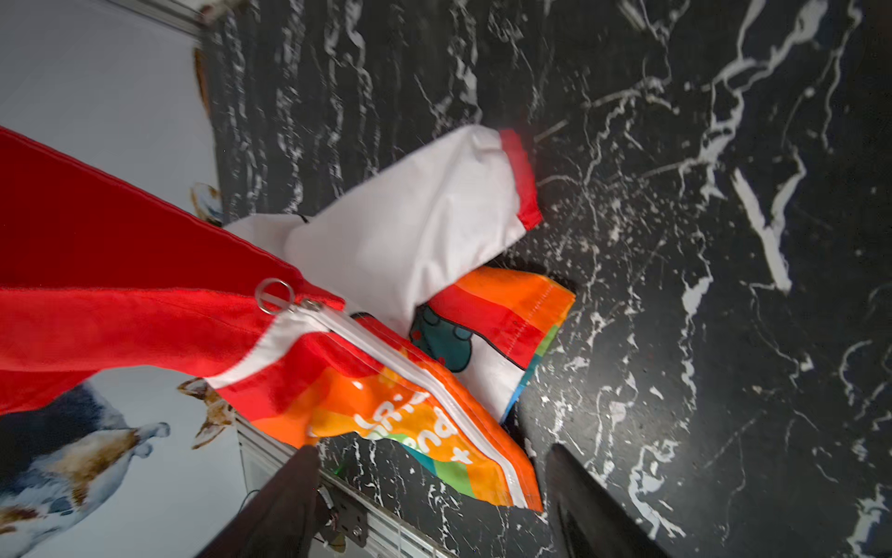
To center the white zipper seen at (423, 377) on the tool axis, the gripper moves 8 millimeters left and 68 millimeters down.
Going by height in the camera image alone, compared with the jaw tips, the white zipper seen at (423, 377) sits higher.
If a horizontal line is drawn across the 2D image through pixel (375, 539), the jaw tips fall above it.
